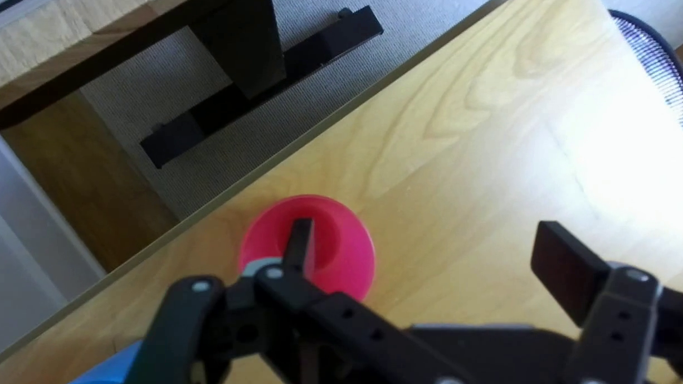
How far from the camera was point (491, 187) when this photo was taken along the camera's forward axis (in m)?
0.325

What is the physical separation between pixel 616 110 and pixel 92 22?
429 mm

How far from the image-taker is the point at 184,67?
3.720ft

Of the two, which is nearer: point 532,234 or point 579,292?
point 579,292

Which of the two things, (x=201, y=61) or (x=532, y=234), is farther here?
(x=201, y=61)

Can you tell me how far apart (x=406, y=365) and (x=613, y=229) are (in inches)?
13.17

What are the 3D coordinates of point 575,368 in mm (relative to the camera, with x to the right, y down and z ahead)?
(42, 31, 73)

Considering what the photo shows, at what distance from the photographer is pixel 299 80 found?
979 millimetres

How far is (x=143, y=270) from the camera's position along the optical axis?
0.308 metres

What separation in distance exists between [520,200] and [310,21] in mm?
888

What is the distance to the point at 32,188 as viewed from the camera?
1068 mm

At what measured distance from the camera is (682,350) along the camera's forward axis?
4.41 inches

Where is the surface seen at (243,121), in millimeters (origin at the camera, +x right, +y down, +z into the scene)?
(-255, -184, 1064)

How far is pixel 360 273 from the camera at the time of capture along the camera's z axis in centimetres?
22.1

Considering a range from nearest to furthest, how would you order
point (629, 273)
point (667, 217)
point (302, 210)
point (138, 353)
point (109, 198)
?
point (138, 353) < point (629, 273) < point (302, 210) < point (667, 217) < point (109, 198)

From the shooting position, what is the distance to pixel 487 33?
0.318 m

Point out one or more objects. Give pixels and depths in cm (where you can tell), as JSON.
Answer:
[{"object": "blue cup", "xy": [106, 370]}, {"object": "pink cup", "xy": [343, 261], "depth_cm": 21.8}]

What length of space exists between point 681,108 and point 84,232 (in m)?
1.343
